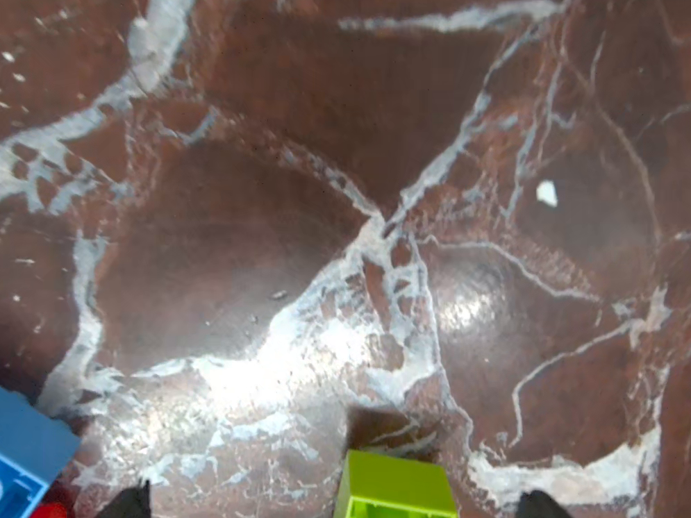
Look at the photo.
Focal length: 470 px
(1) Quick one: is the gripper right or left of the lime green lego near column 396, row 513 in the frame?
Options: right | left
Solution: left
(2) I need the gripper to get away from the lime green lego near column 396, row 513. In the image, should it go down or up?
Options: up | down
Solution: up
